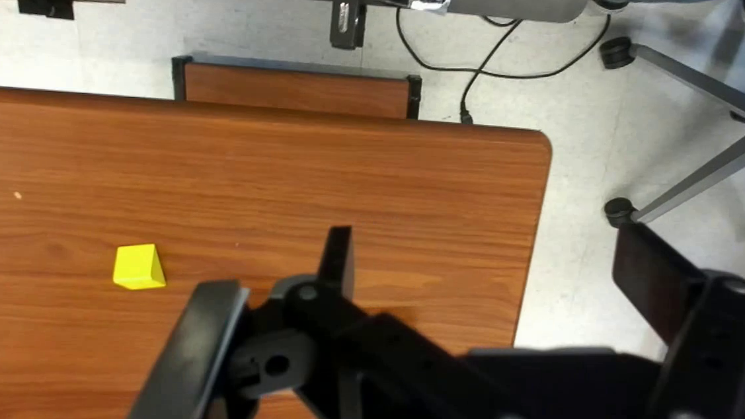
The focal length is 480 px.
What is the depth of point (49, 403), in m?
0.44
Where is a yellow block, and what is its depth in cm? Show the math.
Pixel: (138, 274)
Endpoints: (136, 245), (140, 289)
Size in the image = √((140 − 136)² + (289 − 245)²) = 44 px
Physical size ≈ 3.5 cm
Distance = focal length × physical size ÷ size in the image = 480 × 3.5 ÷ 44 = 38.2 cm
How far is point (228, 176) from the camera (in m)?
0.37
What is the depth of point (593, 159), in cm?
108.2
